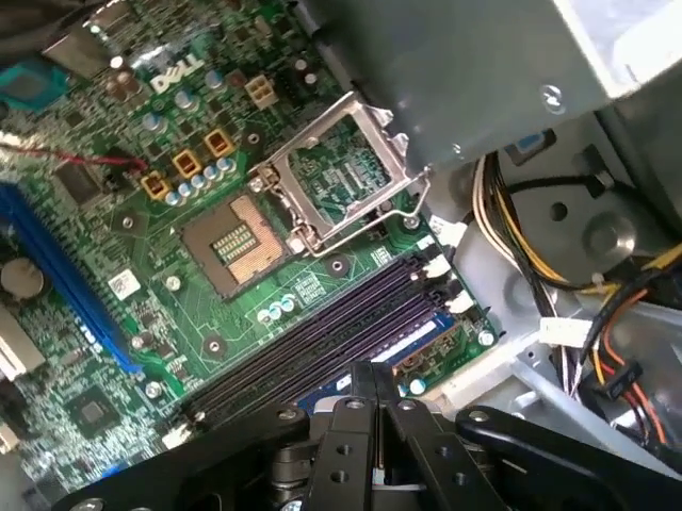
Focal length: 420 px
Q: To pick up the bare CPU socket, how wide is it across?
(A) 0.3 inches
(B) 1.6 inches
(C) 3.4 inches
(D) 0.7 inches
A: (B)
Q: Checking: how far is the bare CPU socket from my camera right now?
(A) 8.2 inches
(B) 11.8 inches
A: (A)
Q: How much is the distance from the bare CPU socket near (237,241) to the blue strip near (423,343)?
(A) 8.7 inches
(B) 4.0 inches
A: (B)
